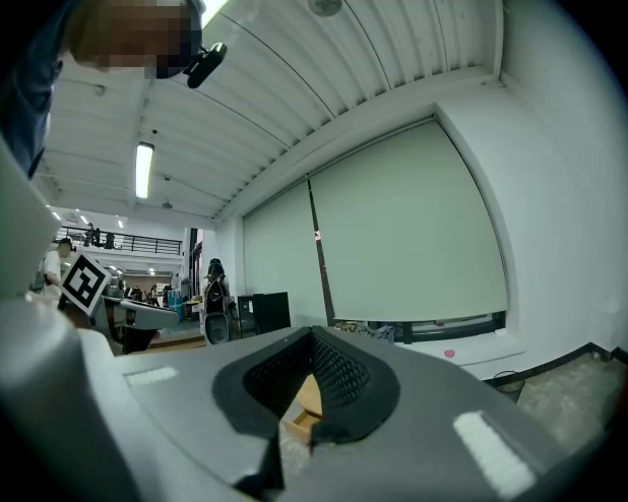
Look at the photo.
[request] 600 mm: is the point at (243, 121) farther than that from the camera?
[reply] yes
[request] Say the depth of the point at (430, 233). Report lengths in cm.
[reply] It's about 110.8 cm away.
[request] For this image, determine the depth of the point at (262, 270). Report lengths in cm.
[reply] I'd estimate 241.6 cm.
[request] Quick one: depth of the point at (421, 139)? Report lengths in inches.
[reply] 44.6 in, roughly.
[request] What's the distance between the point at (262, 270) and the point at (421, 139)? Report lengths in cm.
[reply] 269.4 cm
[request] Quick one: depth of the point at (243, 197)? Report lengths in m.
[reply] Its depth is about 2.494 m.
